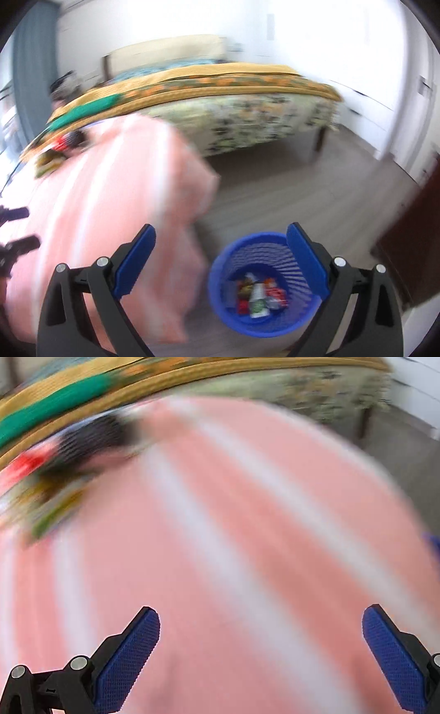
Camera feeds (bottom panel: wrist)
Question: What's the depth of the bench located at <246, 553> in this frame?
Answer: 16.8 cm

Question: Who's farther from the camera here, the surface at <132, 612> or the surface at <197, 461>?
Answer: the surface at <197, 461>

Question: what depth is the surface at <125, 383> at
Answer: 45.1 cm

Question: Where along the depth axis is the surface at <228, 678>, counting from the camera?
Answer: 11.6 cm

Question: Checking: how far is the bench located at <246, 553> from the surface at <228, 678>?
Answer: 8.2 cm

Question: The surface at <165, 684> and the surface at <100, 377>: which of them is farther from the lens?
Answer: the surface at <100, 377>

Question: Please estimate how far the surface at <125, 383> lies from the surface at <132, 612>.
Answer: 50.9 cm

